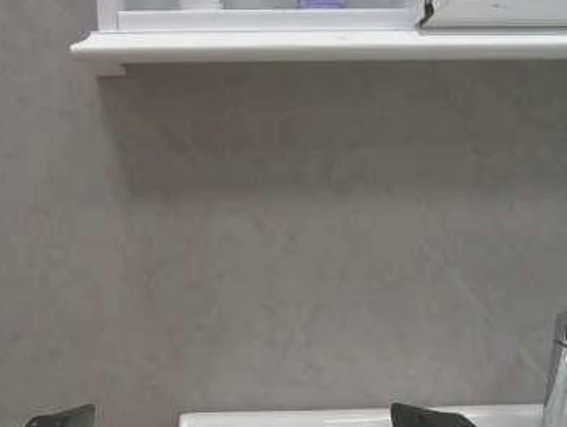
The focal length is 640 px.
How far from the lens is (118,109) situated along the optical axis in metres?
0.66

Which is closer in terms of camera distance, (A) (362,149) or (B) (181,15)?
(B) (181,15)

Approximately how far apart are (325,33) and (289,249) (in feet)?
0.76

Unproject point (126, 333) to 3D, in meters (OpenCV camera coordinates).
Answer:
(-0.173, 0.132, 0.680)

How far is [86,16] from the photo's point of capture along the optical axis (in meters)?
0.65

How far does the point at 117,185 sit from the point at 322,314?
263 mm

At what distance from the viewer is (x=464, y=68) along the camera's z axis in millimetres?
695

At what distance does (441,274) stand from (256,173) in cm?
23.1

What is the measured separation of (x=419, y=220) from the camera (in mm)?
706

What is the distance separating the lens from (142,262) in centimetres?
67.4

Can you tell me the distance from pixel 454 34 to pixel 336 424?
41.0 cm

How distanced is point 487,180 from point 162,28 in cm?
37.7

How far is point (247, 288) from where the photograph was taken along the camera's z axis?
0.69 meters

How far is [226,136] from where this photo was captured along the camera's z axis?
0.67 meters

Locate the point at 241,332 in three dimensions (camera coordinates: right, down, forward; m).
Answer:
(-0.047, 0.131, 0.694)

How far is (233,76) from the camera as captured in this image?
26.25 inches

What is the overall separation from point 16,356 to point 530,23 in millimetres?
601

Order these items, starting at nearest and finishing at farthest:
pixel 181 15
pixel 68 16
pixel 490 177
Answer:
1. pixel 181 15
2. pixel 68 16
3. pixel 490 177

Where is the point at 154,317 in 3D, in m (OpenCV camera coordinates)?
(-0.142, 0.114, 0.681)

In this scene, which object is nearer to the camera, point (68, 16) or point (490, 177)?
point (68, 16)

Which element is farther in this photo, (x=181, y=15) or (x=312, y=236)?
(x=312, y=236)

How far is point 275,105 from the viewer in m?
0.68

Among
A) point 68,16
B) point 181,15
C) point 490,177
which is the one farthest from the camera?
point 490,177
